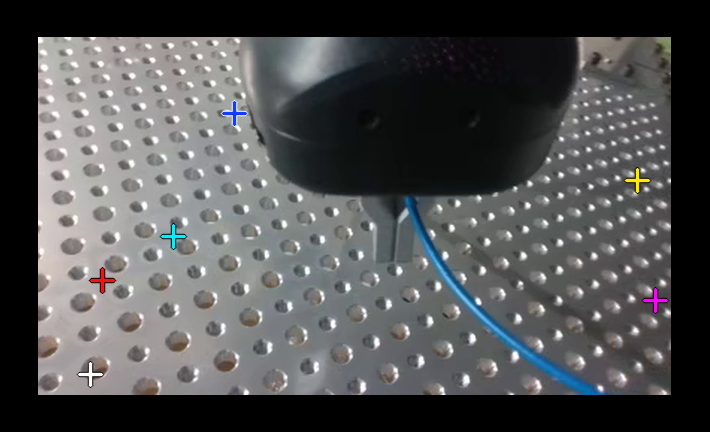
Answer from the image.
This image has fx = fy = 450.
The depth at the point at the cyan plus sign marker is 0.203 m.
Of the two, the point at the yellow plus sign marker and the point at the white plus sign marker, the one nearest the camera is the point at the white plus sign marker.
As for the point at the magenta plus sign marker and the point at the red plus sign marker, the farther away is the point at the magenta plus sign marker.
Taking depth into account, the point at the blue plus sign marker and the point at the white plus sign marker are 0.157 m apart.
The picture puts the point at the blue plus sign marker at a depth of 0.262 m.
